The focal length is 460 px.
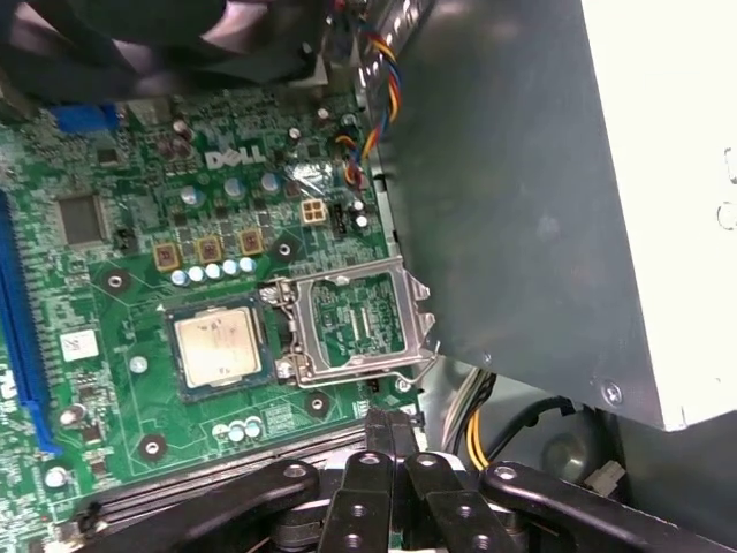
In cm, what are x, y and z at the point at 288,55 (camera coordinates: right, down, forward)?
(-2.6, -7.8, 15.4)

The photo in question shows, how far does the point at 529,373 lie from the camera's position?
14.0cm

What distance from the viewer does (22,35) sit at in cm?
12.7

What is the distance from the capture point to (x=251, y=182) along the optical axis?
213 mm

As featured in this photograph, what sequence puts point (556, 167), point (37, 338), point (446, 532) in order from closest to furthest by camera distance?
point (446, 532), point (556, 167), point (37, 338)

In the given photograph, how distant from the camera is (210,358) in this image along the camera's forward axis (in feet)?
0.662

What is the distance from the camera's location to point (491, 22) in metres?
0.121

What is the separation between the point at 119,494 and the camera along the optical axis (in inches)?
7.64

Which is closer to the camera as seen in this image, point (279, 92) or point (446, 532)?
point (446, 532)

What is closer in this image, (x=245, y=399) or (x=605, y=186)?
(x=605, y=186)

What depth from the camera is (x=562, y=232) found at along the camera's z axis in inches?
4.41

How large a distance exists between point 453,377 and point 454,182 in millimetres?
118

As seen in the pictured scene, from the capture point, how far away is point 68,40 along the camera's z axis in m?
0.136

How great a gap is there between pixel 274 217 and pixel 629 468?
0.233 meters

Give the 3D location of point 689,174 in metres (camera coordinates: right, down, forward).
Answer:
(0.068, -0.023, 0.095)

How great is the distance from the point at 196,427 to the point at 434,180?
0.151 meters

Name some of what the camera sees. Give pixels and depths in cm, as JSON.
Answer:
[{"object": "cpu", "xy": [217, 347], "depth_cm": 20.2}]

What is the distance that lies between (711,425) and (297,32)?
229 millimetres
